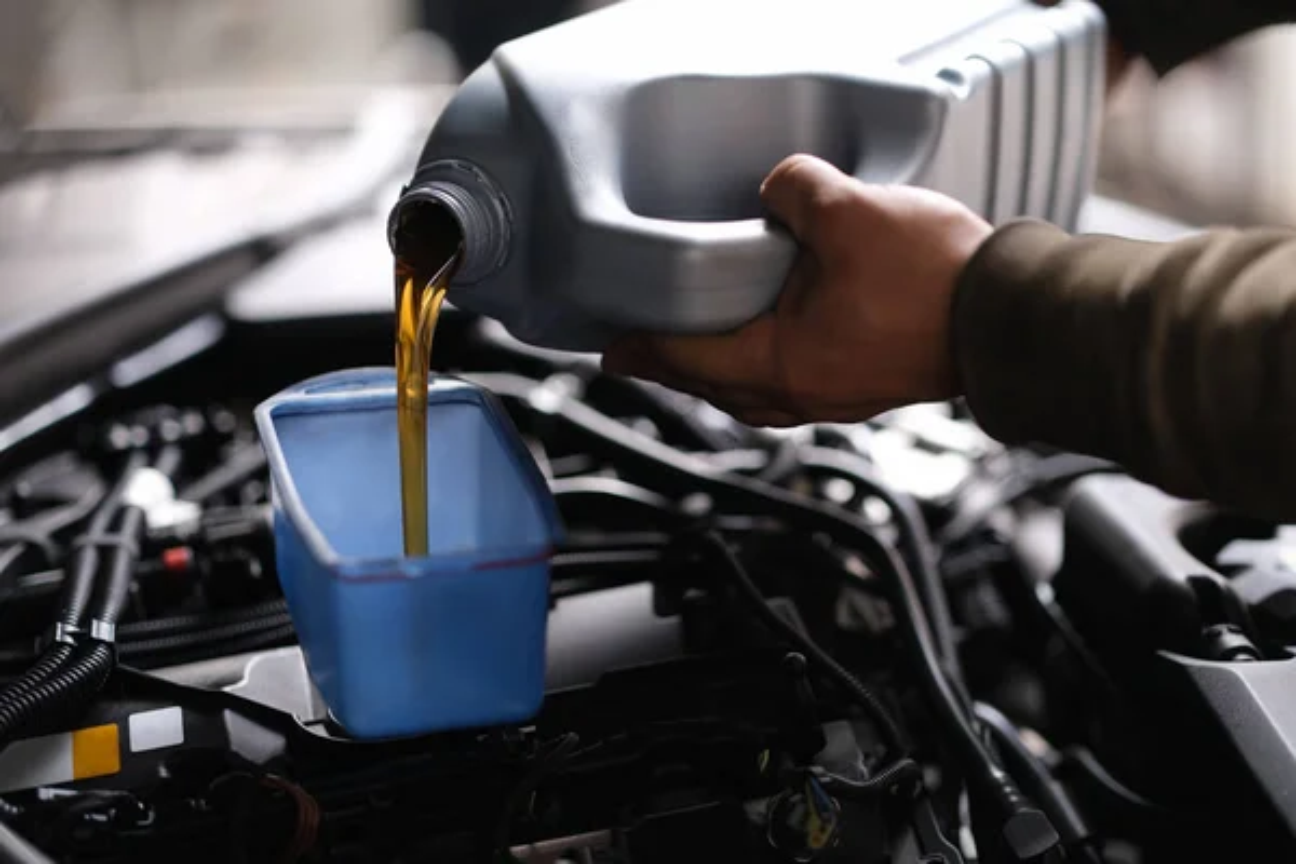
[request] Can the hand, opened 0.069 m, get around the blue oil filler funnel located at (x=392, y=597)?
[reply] no
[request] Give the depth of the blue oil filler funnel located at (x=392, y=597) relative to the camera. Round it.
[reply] around 33 in
